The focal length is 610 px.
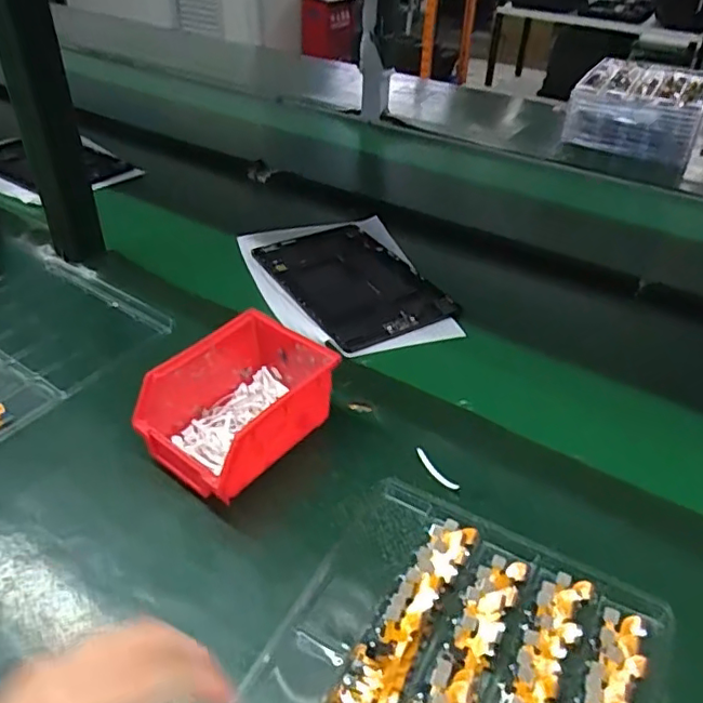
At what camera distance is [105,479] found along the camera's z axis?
0.504 metres

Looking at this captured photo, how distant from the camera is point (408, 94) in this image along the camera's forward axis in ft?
5.357

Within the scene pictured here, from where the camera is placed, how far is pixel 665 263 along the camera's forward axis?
1156 mm

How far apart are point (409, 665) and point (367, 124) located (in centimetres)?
115.3

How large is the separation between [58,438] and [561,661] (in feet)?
1.438

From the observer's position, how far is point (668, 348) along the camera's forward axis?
2.456ft

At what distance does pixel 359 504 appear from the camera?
1.566 feet

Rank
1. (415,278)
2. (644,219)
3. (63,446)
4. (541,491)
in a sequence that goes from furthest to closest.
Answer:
(644,219) > (415,278) > (63,446) > (541,491)

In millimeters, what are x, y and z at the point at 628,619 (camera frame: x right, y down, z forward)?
(184, 178, 408)

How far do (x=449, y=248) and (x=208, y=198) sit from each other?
40.7cm

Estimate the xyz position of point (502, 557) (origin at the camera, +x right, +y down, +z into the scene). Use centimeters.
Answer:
(10.8, 14.8, 44.1)

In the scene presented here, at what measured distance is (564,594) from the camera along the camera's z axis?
0.418 meters

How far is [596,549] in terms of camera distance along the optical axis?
1.453 feet

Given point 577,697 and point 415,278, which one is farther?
point 415,278

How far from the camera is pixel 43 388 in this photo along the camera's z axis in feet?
1.917

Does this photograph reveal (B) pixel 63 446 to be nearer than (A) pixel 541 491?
No

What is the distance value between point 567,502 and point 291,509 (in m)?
0.213

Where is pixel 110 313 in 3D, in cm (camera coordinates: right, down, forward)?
(-27.0, -4.3, 68.9)

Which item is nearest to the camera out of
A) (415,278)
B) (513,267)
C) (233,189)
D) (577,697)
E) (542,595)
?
(577,697)

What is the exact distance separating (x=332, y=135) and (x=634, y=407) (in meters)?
0.972

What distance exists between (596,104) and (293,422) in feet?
3.364

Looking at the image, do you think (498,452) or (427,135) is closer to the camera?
(498,452)

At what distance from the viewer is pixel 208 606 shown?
1.350 feet
